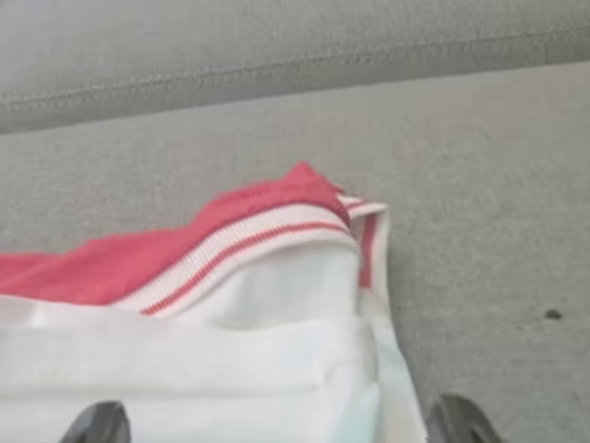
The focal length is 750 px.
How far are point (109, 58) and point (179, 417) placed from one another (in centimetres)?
44.1

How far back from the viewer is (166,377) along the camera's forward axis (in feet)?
0.517

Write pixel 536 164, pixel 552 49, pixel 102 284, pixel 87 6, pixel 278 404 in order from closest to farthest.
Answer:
pixel 278 404
pixel 102 284
pixel 536 164
pixel 552 49
pixel 87 6

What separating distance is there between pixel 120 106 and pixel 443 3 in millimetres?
232

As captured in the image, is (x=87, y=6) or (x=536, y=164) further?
(x=87, y=6)

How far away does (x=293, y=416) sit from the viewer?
151mm

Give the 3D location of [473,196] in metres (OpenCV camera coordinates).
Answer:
(0.058, -0.007, 0.251)

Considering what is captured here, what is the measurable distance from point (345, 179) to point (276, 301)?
100 mm

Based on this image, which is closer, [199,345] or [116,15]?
[199,345]

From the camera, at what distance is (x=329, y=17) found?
548 millimetres

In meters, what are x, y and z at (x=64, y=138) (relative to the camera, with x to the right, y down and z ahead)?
(-0.105, -0.037, 0.350)

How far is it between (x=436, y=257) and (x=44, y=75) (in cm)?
41.0

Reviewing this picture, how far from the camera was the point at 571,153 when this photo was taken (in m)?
0.274

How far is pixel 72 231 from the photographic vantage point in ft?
0.842

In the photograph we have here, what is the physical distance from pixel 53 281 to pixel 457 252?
0.116m

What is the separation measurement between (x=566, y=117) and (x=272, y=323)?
0.183m

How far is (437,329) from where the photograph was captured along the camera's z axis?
194 mm

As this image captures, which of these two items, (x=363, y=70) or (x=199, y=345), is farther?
(x=363, y=70)

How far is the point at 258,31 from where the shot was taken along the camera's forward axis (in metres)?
0.548

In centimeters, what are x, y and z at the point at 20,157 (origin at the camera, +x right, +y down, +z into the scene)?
(-12.0, -2.8, 33.4)

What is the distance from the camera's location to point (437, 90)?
0.353 metres

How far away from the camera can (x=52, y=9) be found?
63.3 cm

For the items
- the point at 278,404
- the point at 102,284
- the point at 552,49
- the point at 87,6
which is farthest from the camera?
the point at 87,6
